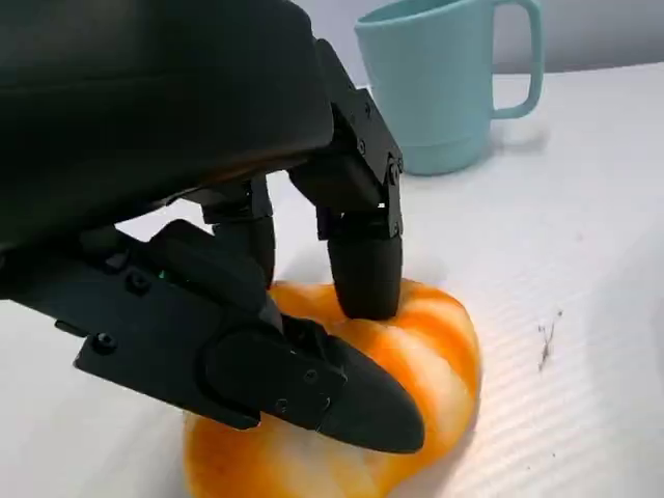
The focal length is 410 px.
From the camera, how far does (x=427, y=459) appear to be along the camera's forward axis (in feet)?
0.398

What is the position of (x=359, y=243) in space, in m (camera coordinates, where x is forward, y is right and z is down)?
(0.140, 0.007, -0.003)

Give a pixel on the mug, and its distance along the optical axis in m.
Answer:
[451, 84], 0.232 m

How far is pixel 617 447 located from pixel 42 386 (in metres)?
0.245

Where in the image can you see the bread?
(415,363)

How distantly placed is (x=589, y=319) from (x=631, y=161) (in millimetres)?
131

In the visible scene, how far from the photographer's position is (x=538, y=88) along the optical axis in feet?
0.780

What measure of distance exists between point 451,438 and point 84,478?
0.138m

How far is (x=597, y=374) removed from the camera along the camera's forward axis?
0.138 m

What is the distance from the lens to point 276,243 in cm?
25.9

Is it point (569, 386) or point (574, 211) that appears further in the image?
point (574, 211)

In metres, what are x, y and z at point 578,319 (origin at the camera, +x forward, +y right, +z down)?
(0.158, 0.094, 0.027)

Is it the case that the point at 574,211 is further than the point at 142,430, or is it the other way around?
the point at 574,211

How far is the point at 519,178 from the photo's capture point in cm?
24.8

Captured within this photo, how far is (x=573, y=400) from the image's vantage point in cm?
13.3

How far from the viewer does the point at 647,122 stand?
0.861ft

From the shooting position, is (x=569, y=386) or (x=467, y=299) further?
(x=467, y=299)

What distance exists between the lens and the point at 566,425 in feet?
0.417
